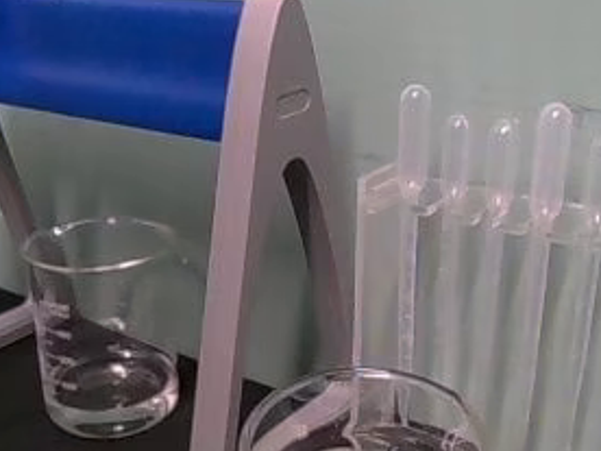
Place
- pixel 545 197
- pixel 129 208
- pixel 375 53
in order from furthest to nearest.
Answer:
pixel 129 208, pixel 375 53, pixel 545 197

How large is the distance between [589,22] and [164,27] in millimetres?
206

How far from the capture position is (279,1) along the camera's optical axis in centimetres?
39.6

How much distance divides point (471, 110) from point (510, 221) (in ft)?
0.284

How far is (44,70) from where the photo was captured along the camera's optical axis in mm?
482

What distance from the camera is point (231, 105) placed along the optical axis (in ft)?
1.325

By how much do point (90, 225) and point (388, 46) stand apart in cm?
23.3

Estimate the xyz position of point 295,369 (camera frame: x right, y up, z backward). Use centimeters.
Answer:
(-0.3, -9.8, -57.9)

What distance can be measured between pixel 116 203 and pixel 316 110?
251 millimetres

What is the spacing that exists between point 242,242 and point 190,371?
0.235 metres

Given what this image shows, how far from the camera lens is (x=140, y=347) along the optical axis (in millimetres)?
532

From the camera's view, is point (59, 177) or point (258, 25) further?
point (59, 177)

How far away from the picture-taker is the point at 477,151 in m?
0.396

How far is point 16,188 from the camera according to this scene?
0.640 m

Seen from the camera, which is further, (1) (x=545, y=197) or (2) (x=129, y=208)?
(2) (x=129, y=208)

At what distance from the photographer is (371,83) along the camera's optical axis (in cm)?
48.3

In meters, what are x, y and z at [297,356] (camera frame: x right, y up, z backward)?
(-0.002, -0.088, -0.574)

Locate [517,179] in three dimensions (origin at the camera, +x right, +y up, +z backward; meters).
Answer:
(0.099, 0.021, -0.390)

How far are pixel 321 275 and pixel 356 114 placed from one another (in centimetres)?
9.5

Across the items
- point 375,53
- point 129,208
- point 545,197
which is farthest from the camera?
point 129,208

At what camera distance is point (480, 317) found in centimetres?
47.7

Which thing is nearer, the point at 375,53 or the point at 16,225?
the point at 375,53

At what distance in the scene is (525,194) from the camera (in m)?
0.388
